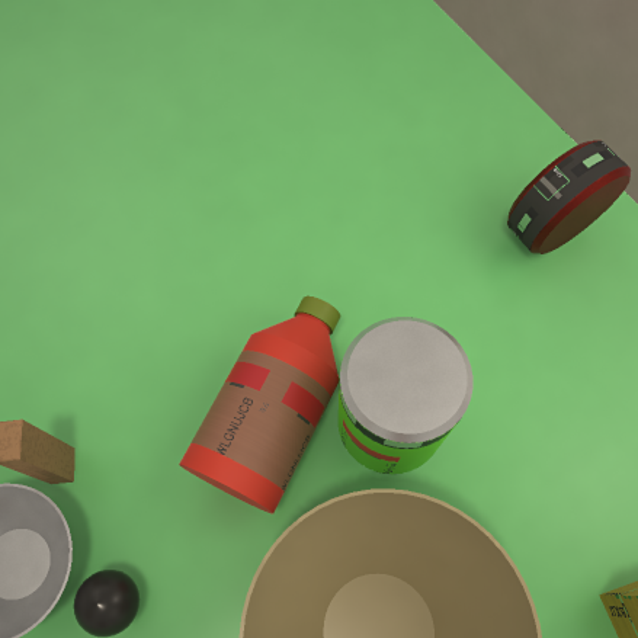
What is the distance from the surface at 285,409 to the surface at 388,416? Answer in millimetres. 76
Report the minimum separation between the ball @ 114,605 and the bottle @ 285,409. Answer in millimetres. 74
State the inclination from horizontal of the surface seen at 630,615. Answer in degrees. 90
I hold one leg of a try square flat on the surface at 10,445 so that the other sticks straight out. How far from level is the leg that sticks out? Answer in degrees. 90
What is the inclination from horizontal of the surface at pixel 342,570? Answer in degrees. 53
